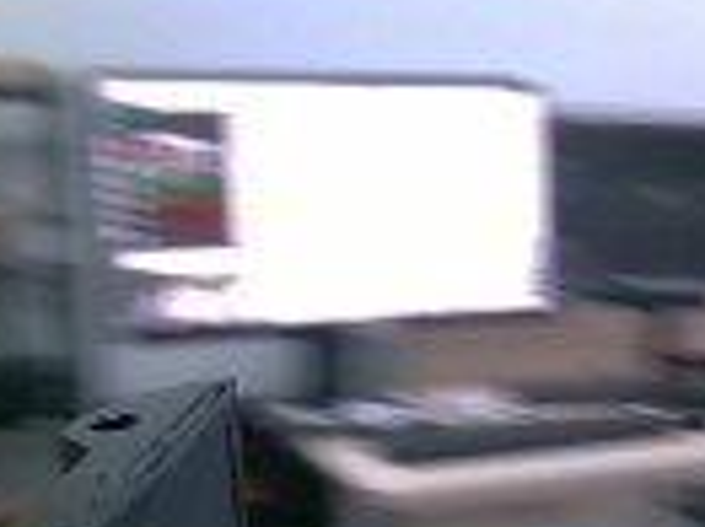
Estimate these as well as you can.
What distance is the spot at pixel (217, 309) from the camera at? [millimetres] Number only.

1748

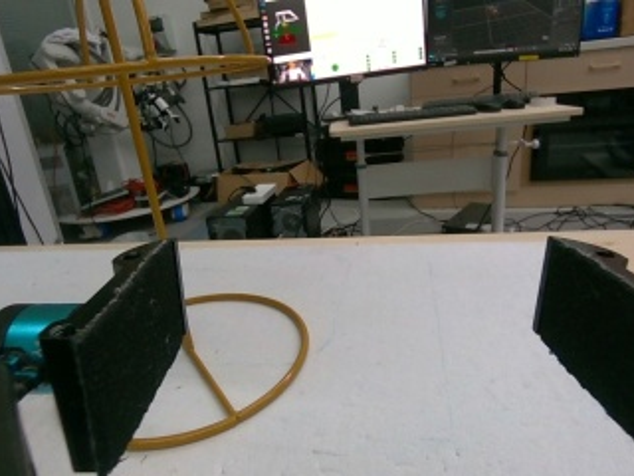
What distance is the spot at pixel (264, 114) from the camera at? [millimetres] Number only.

3462

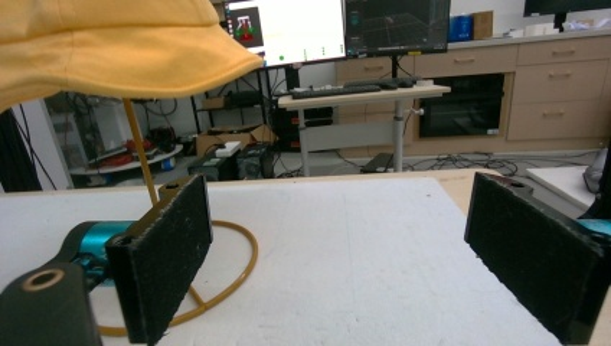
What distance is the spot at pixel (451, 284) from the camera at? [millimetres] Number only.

233

